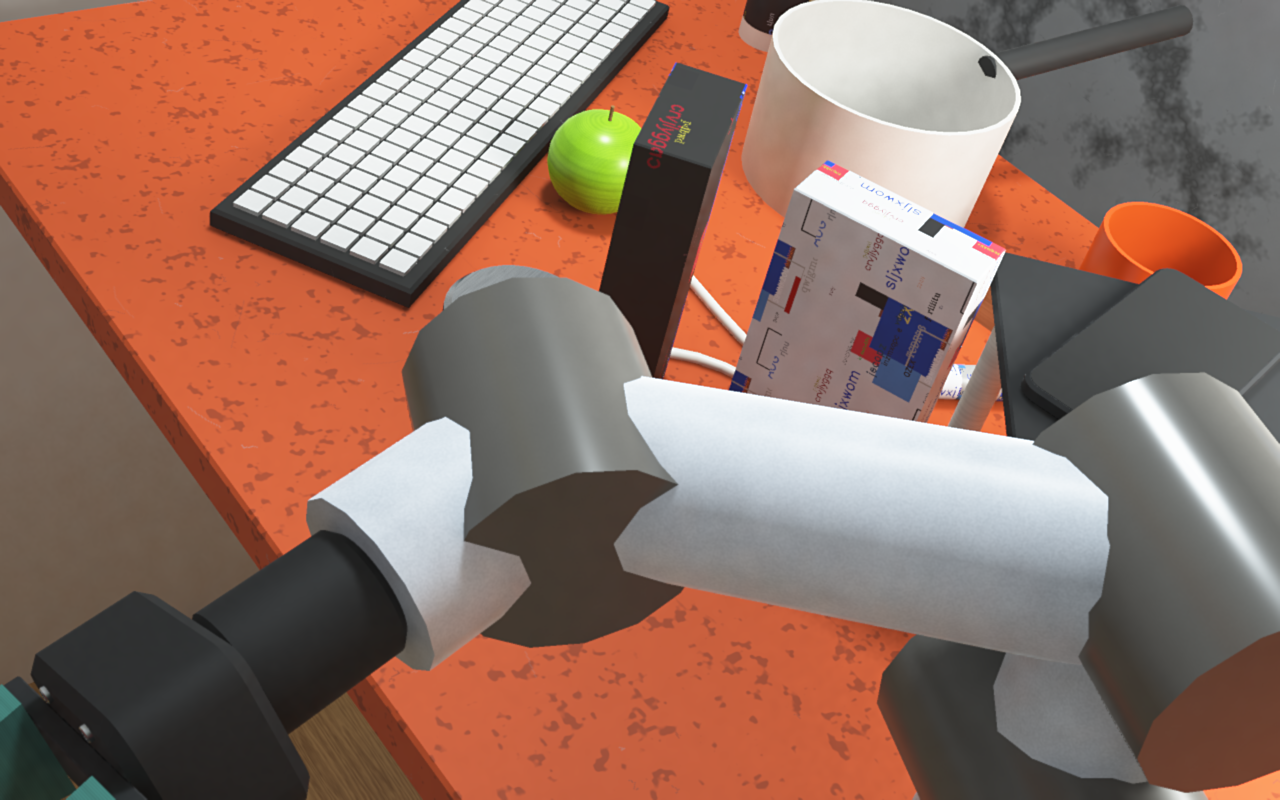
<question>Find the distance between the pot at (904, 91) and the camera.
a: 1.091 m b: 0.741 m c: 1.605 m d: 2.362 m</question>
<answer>a</answer>
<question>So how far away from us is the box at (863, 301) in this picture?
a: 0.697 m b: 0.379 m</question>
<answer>a</answer>
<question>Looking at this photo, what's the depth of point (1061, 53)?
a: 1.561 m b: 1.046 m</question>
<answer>b</answer>
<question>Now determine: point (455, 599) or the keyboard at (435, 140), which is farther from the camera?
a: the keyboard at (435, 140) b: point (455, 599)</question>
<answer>a</answer>
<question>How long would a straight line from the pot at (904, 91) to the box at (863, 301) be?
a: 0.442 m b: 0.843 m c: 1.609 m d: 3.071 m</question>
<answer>a</answer>
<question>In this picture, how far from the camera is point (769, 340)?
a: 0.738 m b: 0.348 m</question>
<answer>a</answer>
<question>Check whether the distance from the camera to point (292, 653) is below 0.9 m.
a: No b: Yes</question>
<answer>b</answer>
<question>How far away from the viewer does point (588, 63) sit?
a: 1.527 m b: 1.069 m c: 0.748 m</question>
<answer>b</answer>
